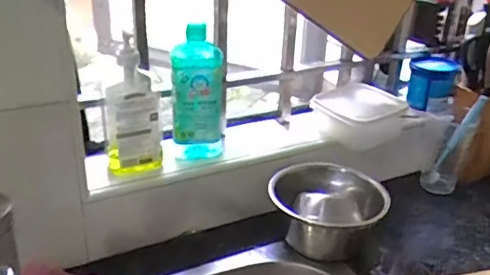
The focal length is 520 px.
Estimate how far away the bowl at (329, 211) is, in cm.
79.8
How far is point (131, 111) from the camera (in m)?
0.709
